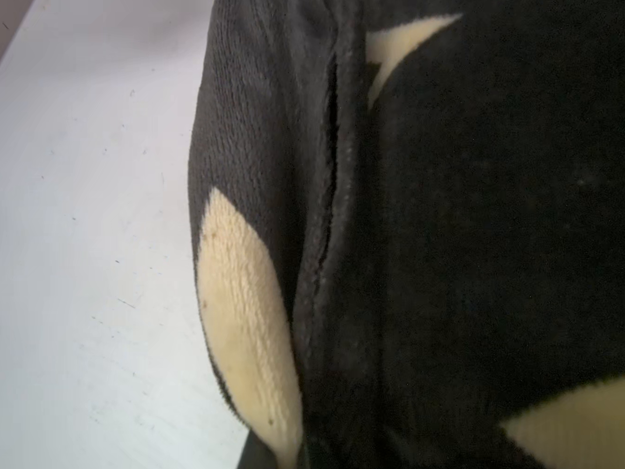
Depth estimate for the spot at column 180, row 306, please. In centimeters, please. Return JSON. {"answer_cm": 16.7}
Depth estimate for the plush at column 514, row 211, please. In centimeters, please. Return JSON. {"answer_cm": 9.9}
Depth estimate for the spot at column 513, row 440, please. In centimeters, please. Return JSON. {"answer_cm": 9.6}
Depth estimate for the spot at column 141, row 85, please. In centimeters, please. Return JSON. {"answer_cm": 23.6}
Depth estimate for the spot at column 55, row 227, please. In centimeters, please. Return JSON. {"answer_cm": 22.3}
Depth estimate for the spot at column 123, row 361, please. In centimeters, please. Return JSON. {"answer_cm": 16.8}
